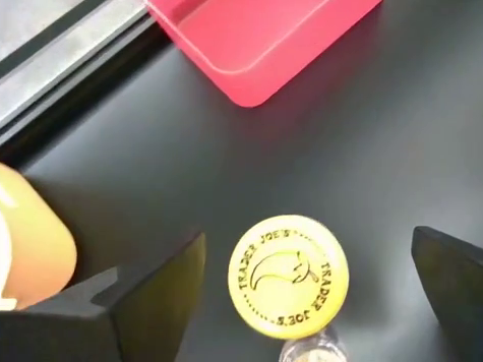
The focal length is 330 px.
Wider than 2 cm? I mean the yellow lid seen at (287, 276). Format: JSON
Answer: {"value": true}
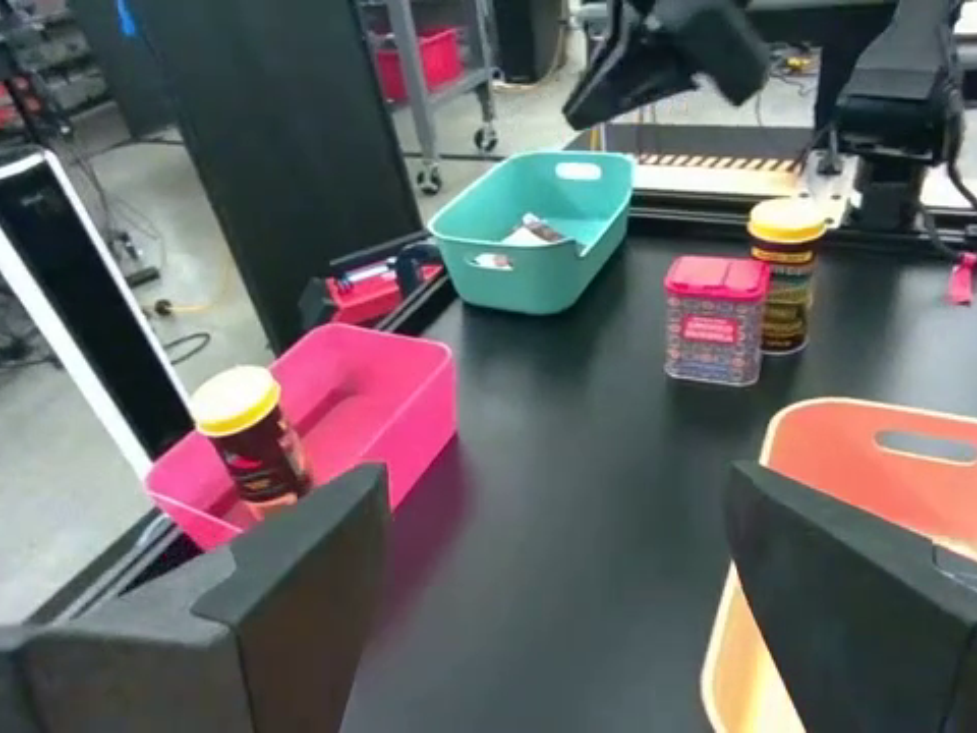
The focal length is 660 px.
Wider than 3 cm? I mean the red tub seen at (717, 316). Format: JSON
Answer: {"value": true}
